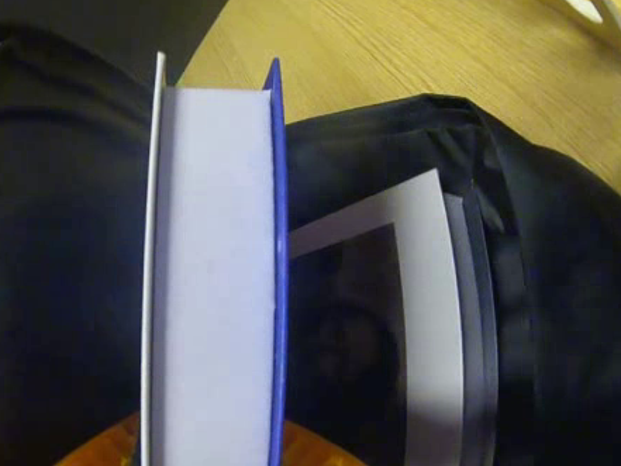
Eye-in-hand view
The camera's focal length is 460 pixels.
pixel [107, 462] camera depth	95 millimeters
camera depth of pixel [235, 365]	97 millimeters
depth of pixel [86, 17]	441 millimeters
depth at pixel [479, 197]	202 millimeters
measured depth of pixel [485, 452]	157 millimeters
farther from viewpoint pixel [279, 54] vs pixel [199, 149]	pixel [279, 54]
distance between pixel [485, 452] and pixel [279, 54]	401 millimeters
